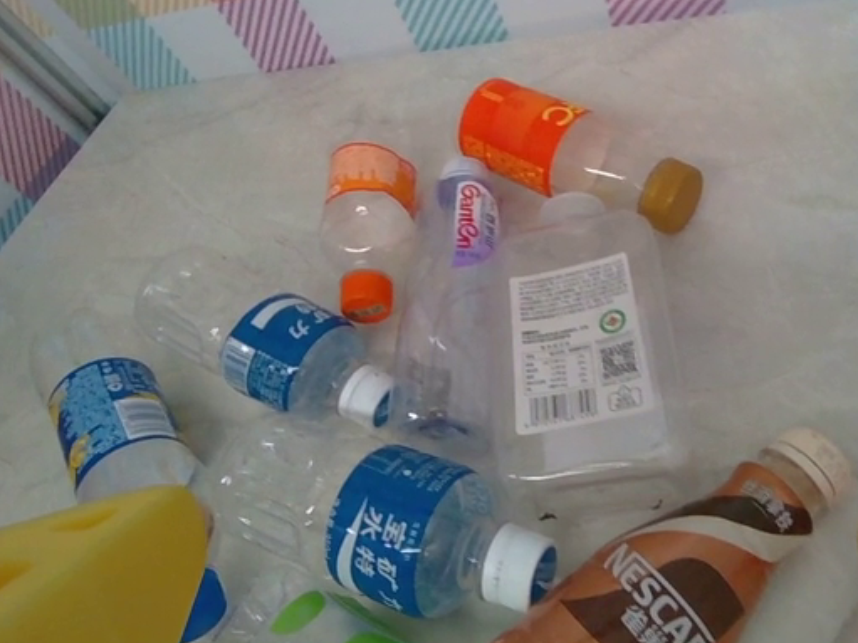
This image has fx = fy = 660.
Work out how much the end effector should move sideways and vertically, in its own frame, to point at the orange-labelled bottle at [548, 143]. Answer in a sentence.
In the gripper's frame, pointing the fingers straight at the orange-labelled bottle at [548, 143] calls for a shift of 0.014m to the right and 0.031m down.
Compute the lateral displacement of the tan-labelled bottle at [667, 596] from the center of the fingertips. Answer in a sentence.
Centering the tool tip on the tan-labelled bottle at [667, 596] calls for a sideways translation of 0.049m to the right.
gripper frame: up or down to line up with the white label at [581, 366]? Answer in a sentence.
In the gripper frame, the vertical direction toward the white label at [581, 366] is down.
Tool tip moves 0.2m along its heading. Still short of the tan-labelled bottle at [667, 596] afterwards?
No
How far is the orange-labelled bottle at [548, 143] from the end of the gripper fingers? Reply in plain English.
Straight-line range from the fingertips to the orange-labelled bottle at [548, 143]: 0.305m.
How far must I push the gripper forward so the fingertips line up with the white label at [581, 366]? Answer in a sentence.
Only counting the approach direction, the white label at [581, 366] is forward of the fingertip plane by 0.176m.
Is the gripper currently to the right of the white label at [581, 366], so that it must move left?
No
